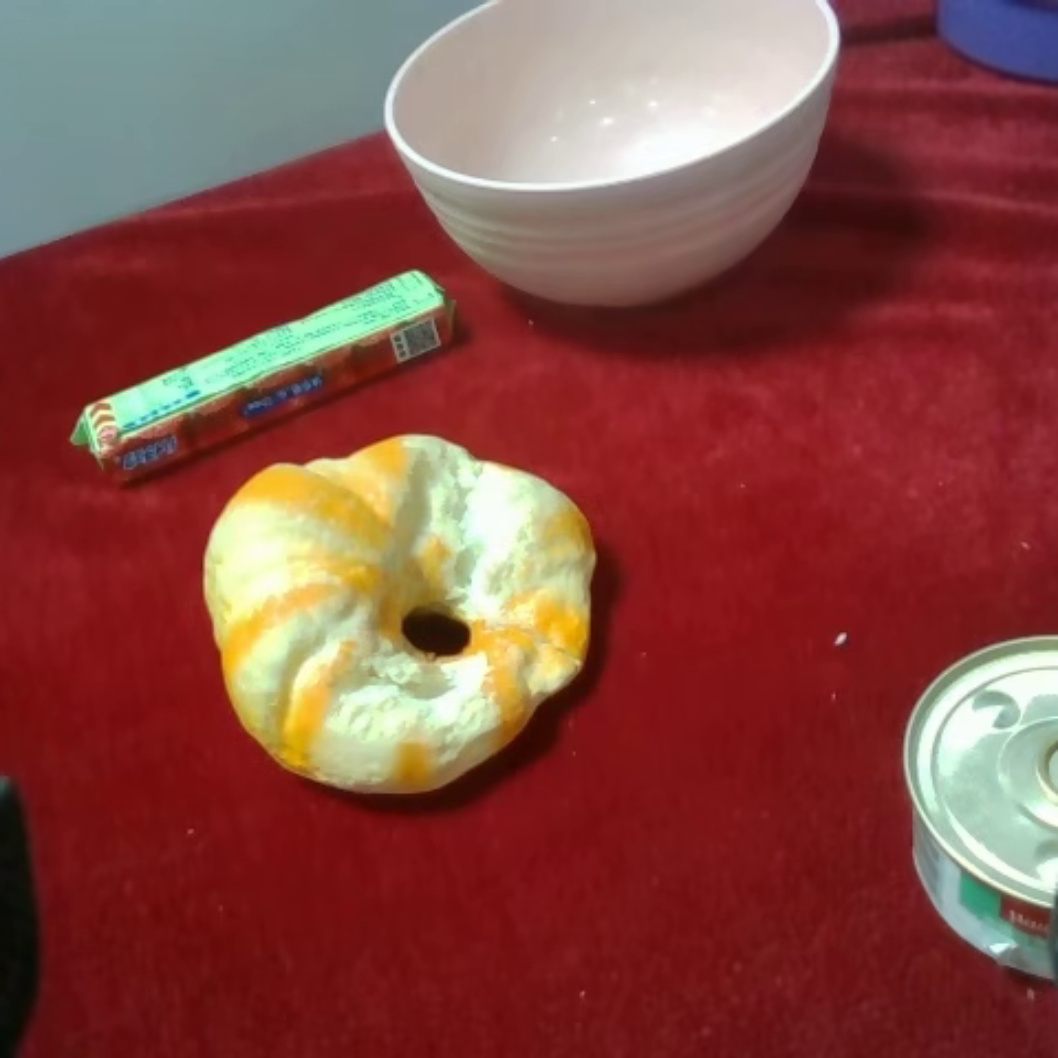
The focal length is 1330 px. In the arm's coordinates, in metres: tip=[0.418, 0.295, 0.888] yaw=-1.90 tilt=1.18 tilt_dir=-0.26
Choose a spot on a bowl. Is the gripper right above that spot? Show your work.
Bowl: pixel (629, 219)
Where the gripper would land: below the image
Error right in the image ≈ 0.016 m
Error up in the image ≈ 0.281 m
Image right, in the arm's axes = (cos(yaw), sin(yaw)) = (cos(-1.90), sin(-1.90)) = (-0.323, -0.946)
Image up, in the arm's axes = (-sin(yaw), cos(yaw)) = (0.946, -0.323)
Move = error right · image right + error up · image up = 0.016 · (-0.323, -0.946) + 0.281 · (0.946, -0.323) = (0.261, -0.106) m
New position = tip + move = (0.418, 0.295) + (0.261, -0.106) = (0.679, 0.189) m
Length of the move = √(0.261² + (-0.106)²) = 0.282 m
Lined up (within 0.02 m)? 0.282 ≥ 0.02, so no
